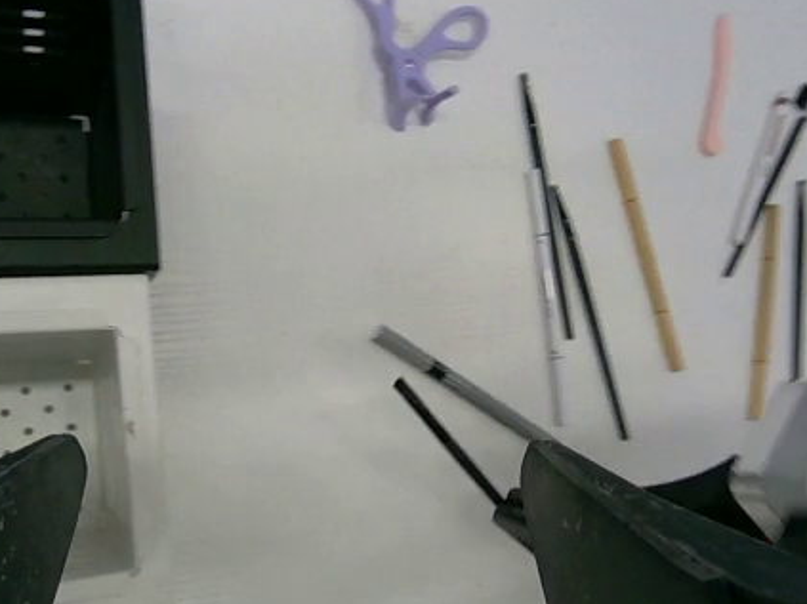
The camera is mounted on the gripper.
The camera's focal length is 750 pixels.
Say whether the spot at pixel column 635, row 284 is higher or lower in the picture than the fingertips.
Higher

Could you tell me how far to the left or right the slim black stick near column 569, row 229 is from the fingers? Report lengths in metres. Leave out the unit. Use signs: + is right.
0.147

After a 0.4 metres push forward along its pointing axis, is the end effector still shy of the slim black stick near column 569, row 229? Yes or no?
No

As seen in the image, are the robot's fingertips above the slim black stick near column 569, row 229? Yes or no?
No

